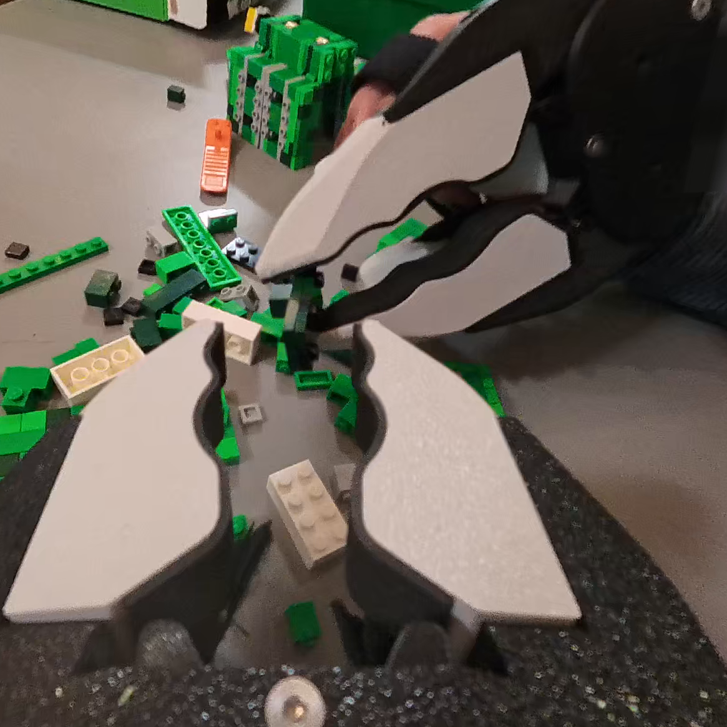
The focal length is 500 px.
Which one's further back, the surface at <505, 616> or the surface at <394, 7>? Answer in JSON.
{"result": "surface at <394, 7>"}
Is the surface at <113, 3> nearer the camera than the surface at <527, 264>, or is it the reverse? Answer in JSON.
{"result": "surface at <527, 264>"}
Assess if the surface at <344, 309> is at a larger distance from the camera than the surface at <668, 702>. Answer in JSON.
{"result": true}
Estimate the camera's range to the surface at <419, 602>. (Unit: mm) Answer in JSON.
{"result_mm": 69}
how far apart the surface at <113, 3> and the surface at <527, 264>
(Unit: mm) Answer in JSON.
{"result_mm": 460}
